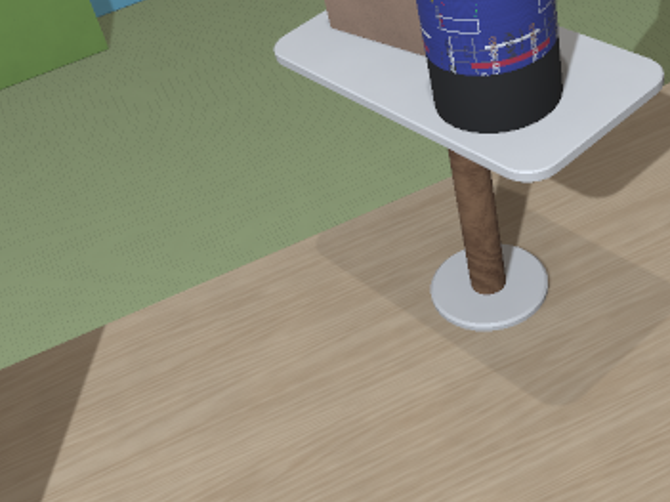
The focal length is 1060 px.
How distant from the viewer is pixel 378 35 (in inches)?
27.14

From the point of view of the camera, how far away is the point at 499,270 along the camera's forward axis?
0.777 m

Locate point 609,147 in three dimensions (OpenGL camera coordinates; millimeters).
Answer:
(233, 88, -895)

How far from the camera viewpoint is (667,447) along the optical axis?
2.209 feet

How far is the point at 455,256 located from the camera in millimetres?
826

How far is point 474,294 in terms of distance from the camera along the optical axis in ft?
2.599

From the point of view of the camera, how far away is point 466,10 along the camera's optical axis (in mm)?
548

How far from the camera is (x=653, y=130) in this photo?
2.953 feet

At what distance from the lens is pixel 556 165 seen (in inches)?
22.49

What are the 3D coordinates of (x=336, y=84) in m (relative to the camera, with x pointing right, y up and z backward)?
(0.001, 0.105, -0.670)

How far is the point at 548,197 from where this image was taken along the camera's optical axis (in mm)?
866
